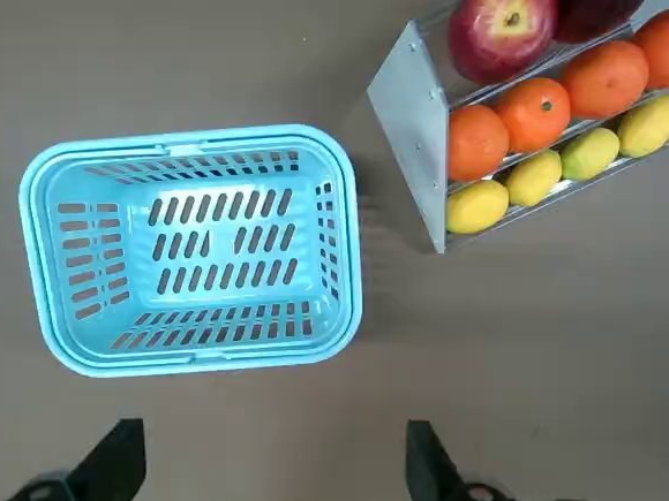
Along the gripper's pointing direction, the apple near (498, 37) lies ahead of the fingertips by 0.201 m.
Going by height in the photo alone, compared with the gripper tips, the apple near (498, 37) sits higher.
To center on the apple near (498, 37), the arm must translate right.
